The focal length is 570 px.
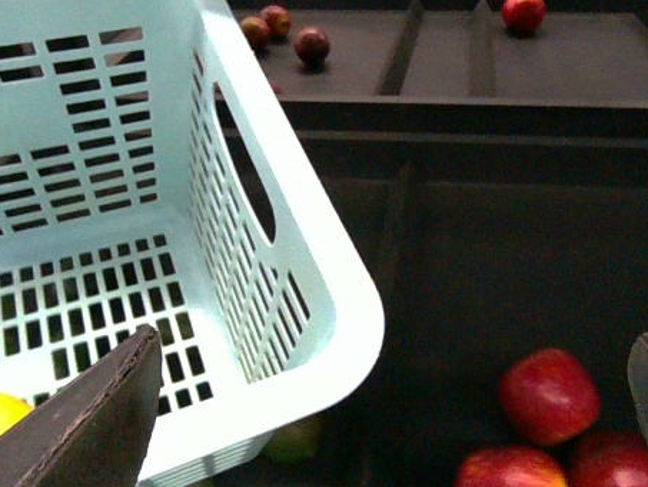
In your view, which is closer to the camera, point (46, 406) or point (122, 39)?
point (46, 406)

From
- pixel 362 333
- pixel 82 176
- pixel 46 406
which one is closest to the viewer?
pixel 46 406

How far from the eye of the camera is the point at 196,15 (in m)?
0.324

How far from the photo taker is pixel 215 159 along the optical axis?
335mm

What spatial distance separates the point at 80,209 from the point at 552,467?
39.8cm

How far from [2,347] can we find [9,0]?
21.8cm

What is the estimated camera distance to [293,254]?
0.244 metres

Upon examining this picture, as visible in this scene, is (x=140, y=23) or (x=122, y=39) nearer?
(x=140, y=23)

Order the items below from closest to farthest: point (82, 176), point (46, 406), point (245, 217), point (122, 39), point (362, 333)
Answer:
point (46, 406)
point (362, 333)
point (245, 217)
point (82, 176)
point (122, 39)

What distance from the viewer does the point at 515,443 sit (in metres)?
0.486

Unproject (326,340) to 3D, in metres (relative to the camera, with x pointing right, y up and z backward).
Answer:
(0.001, -0.035, -0.207)

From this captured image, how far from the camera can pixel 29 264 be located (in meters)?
0.429

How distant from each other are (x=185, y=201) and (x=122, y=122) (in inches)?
3.16

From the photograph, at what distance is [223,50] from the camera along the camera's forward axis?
0.976 ft

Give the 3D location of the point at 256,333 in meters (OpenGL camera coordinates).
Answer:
(-0.038, -0.051, -0.333)

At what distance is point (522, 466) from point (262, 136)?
12.40 inches

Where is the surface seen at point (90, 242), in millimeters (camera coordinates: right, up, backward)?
(-176, 1, -438)

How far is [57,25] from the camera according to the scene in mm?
322

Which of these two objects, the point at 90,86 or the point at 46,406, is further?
the point at 90,86

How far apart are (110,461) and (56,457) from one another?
0.56 inches

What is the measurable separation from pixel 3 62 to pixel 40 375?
0.633 ft

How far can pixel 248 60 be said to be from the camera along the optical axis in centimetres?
29.4

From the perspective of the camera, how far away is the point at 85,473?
78 mm
